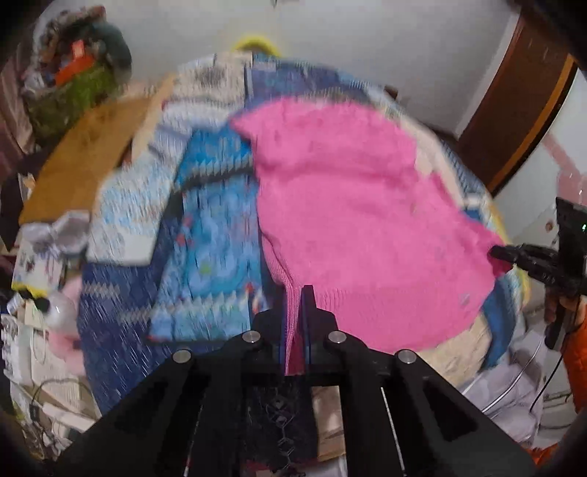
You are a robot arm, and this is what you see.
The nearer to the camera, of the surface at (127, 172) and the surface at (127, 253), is the surface at (127, 253).
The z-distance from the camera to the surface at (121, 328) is 17.1 cm.
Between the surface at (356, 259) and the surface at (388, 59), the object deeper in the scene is the surface at (388, 59).
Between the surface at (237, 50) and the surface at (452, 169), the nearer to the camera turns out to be the surface at (452, 169).
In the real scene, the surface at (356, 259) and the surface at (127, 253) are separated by 26.5 cm, point to point.
